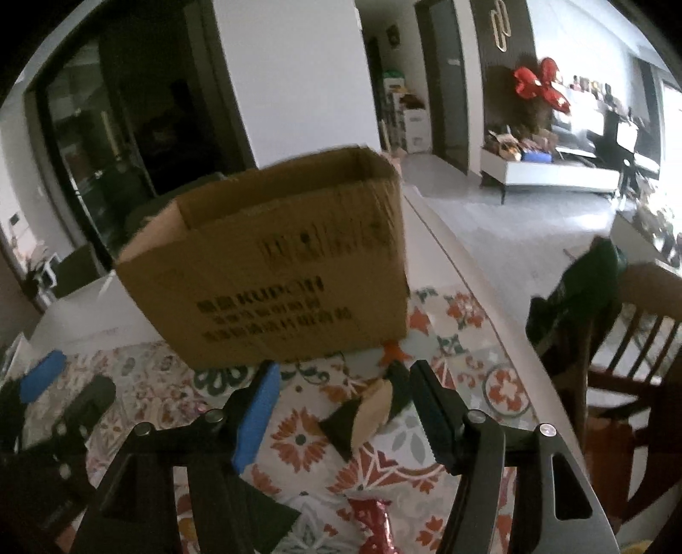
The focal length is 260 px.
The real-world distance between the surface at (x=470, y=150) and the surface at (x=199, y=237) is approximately 102.8 in.
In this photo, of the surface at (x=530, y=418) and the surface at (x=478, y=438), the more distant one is the surface at (x=530, y=418).
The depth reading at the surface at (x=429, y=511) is 5.2 in.
